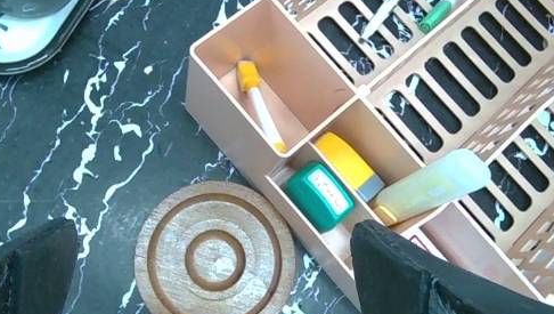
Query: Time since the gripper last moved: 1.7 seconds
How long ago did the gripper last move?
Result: 1.7 seconds ago
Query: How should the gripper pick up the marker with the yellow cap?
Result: Reach down into its compartment from above and grip it gently around the middle of its barrel.
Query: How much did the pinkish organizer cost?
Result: I can't tell its price from the photo.
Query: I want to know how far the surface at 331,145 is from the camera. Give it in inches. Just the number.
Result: 12.6
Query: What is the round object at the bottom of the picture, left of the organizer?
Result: A wooden coaster with ringed grooves
